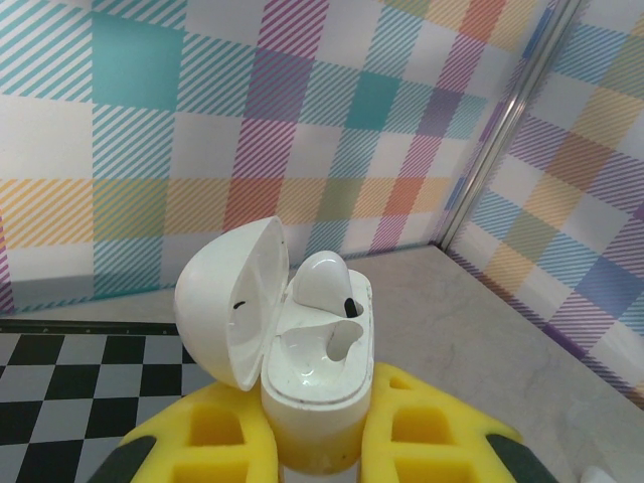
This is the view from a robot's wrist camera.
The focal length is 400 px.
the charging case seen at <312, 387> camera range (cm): 6.5
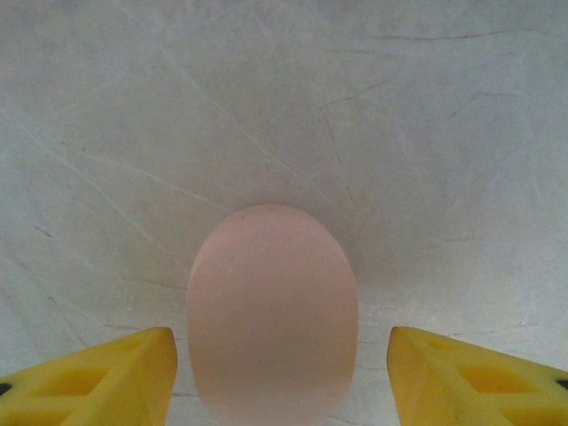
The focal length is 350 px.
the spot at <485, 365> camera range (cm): 6.7
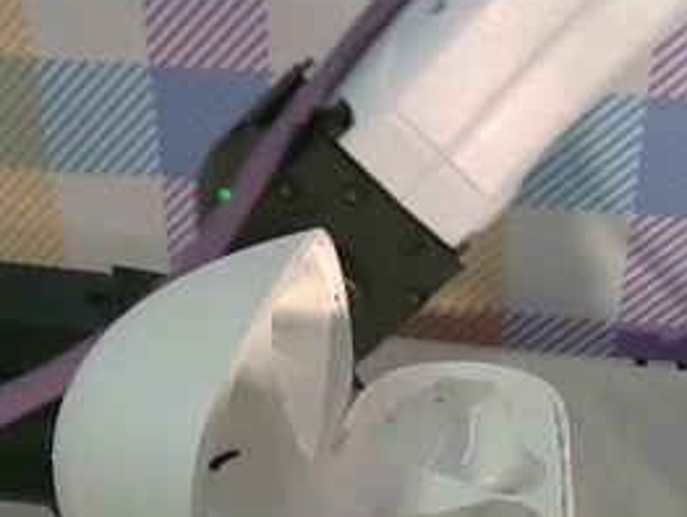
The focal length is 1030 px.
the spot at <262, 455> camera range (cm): 7.6
